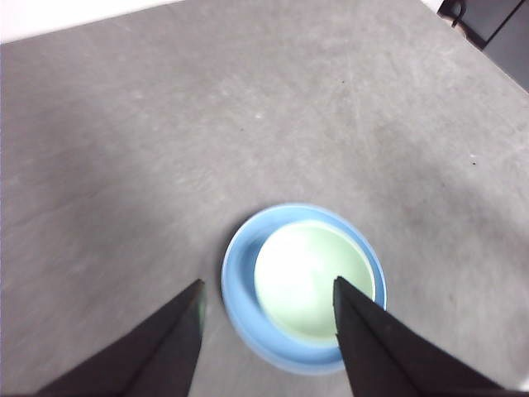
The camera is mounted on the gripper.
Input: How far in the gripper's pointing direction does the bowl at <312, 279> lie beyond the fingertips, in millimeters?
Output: About 296 mm along the axis.
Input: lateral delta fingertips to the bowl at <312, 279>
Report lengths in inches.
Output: Probably 2.0 in to the right.
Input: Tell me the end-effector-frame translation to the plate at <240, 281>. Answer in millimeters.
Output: Move the gripper 37 mm to the left, 173 mm down and 272 mm forward.
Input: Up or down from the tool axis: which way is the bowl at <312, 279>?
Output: To aim directly at the bowl at <312, 279>, the end effector must shift, in its own frame, down.
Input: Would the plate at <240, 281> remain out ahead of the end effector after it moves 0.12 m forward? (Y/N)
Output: Y
